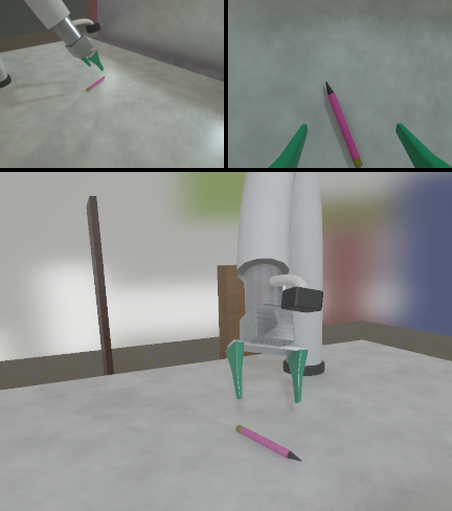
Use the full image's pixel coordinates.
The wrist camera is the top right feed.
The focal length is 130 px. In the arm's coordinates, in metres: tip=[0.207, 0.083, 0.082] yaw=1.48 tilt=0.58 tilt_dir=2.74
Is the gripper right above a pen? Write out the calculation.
Pen: pixel (344, 128)
Spot straight below the gripper: (339, 121)
Offset right in the picture: about 0.006 m
Offset up in the picture: about -0.008 m
Picture right, in the arm's axes = (cos(yaw), sin(yaw)) = (cos(1.48), sin(1.48)) = (0.091, 0.996)
Picture up, in the arm's axes = (-sin(yaw), cos(yaw)) = (-0.996, 0.091)
Move = offset right * picture right + offset up * picture up = 0.006 * (0.091, 0.996) + (-0.008) * (-0.996, 0.091) = (0.009, 0.005) m
Goal = tip + move = (0.207, 0.083) + (0.009, 0.005) = (0.216, 0.088) m
Length of the move = sqrt(0.009^2 + 0.005^2) = 0.010 m
Lined up (within 0.02 m)? 0.010 < 0.02, so yes
